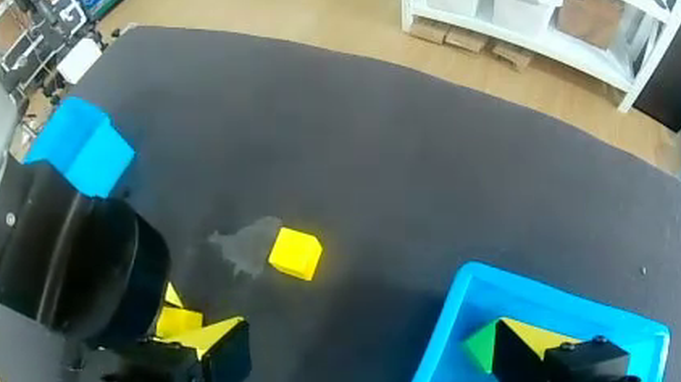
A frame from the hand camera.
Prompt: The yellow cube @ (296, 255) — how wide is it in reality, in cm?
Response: roughly 3.7 centimetres

